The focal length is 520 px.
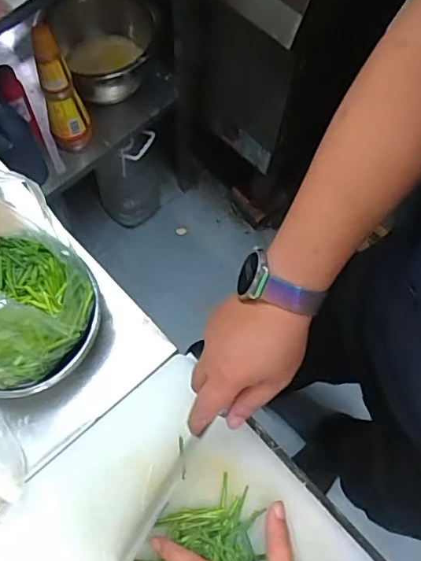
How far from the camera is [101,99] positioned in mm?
1141

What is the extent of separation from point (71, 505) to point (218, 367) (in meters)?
0.221

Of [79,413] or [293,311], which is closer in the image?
[293,311]

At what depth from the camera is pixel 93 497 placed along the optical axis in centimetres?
50.5

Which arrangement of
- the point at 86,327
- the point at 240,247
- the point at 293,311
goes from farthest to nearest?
the point at 240,247
the point at 86,327
the point at 293,311

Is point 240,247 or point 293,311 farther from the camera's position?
point 240,247

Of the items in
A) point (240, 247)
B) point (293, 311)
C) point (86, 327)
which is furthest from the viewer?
point (240, 247)

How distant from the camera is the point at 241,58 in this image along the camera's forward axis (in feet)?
3.464

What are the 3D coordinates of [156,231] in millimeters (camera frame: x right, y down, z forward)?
(-162, -135, 1510)

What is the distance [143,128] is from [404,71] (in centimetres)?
90.5

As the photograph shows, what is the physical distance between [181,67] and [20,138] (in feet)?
1.306

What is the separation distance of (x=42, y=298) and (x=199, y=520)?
27.1 cm

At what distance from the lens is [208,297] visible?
141.2 centimetres

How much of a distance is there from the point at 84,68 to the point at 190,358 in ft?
2.577

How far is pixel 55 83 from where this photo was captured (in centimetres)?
98.0

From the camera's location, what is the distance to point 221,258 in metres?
1.474

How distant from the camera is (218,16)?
101.4 centimetres

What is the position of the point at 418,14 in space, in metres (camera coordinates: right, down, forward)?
(0.132, -0.170, 0.372)

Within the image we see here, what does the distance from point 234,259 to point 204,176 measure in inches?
10.44

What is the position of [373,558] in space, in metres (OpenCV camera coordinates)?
(0.155, 0.270, 0.502)

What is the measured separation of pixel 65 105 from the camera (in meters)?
1.026

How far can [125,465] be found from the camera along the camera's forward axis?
0.517m
